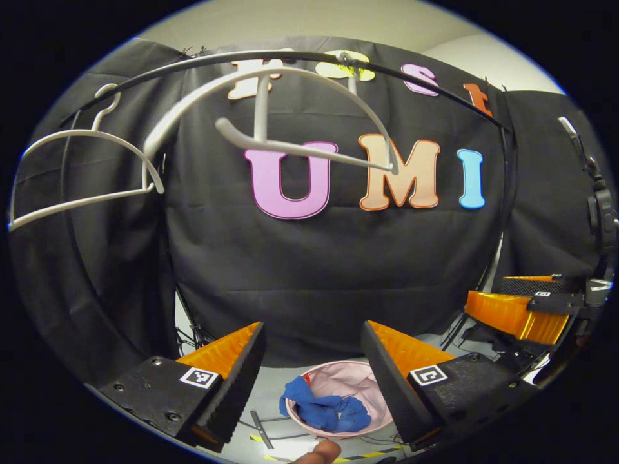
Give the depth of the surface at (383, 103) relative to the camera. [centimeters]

58 cm

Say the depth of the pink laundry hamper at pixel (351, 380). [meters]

0.53 m

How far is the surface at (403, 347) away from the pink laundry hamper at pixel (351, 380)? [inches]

27 in

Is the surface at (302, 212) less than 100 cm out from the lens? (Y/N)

Y

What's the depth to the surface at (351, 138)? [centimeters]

61 cm

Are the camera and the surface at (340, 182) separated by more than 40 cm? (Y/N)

Y

